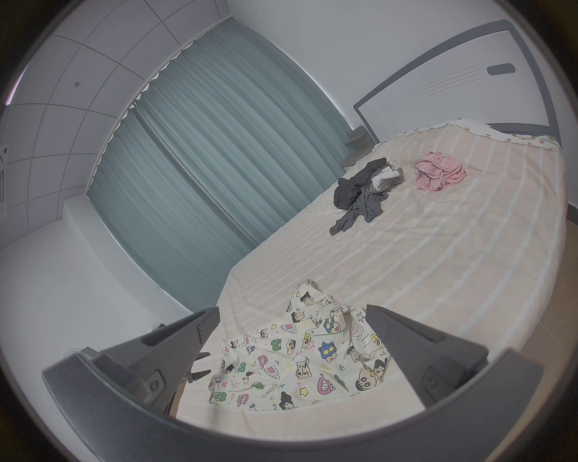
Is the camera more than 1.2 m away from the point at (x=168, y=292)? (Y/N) Y
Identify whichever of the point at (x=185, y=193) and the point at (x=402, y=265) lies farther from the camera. the point at (x=185, y=193)
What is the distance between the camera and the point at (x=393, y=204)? Roughly 0.55 m from the viewpoint.
